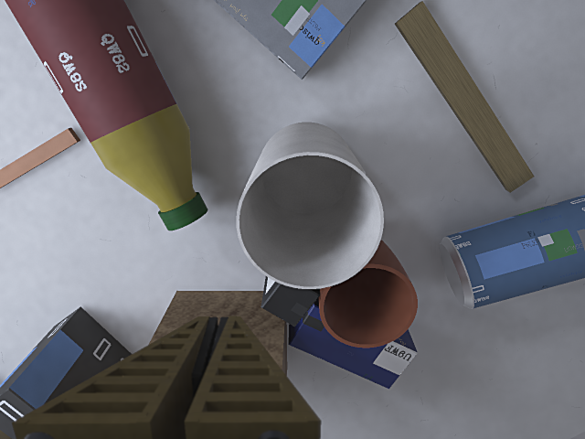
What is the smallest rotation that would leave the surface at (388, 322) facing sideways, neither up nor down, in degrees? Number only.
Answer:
1
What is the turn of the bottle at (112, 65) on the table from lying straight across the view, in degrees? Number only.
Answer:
67
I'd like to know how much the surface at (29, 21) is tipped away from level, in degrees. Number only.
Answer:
28
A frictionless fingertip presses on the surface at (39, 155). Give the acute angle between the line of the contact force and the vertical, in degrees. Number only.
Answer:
0
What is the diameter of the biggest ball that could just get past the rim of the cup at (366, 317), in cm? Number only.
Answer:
5.3
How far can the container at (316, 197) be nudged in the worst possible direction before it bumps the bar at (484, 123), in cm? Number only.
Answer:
6.8
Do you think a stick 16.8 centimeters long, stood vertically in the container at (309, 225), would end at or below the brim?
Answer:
no
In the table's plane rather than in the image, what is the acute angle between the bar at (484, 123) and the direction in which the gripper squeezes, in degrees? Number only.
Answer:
50
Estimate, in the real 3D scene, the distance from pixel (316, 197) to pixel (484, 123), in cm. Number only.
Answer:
12.3
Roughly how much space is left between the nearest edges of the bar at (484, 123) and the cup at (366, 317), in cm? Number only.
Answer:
9.1
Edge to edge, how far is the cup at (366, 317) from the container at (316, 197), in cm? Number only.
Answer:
0.8
